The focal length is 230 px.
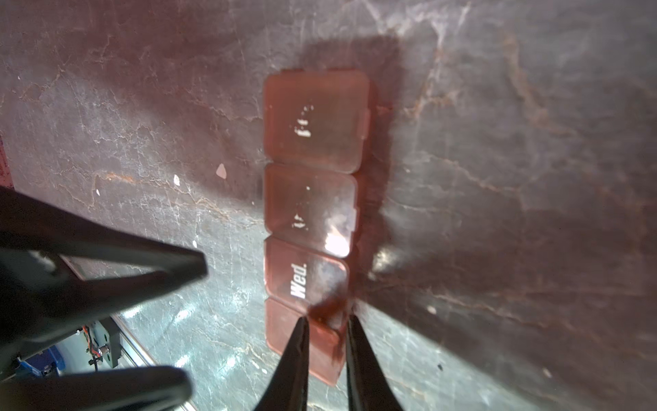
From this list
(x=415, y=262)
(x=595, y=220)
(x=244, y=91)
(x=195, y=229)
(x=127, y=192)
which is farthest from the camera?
(x=127, y=192)

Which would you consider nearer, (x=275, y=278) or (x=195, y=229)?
(x=275, y=278)

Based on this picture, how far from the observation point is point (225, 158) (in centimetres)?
13.3

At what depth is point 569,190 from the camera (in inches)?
2.62

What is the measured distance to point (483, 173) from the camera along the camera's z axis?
7.6cm

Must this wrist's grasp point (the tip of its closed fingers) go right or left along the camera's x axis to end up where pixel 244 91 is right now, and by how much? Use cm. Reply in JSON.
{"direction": "left", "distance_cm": 3.9}

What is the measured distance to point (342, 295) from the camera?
0.278ft

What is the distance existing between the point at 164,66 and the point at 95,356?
1.505ft

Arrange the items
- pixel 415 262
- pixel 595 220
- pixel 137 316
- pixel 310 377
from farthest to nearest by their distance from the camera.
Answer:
pixel 137 316 > pixel 310 377 > pixel 415 262 > pixel 595 220

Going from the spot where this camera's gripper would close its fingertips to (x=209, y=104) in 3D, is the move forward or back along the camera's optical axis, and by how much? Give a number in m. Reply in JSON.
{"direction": "forward", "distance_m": 0.035}

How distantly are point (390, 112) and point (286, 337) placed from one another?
0.327ft

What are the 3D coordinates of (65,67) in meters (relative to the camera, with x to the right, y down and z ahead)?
(-0.233, -0.111, 0.207)

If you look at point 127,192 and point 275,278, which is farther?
point 127,192

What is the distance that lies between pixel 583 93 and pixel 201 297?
8.79 inches

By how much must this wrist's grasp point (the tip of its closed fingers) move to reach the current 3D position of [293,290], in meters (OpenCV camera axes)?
(-0.012, -0.016, 0.001)

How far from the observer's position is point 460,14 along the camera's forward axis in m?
0.070

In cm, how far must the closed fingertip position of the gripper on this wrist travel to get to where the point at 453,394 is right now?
6.1

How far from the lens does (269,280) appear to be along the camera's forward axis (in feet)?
0.328

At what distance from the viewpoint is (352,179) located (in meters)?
0.073

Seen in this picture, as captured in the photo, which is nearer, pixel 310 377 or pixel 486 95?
pixel 486 95

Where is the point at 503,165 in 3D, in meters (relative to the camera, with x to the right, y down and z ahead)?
(0.056, -0.010, 0.073)

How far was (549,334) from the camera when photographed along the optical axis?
0.076 meters

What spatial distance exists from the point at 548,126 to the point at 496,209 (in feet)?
0.085

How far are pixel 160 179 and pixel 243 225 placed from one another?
0.085 metres

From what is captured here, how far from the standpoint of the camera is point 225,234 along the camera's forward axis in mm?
147

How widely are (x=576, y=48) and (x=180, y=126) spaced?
0.179 m

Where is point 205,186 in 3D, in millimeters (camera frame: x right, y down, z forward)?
(-76, -8, 147)
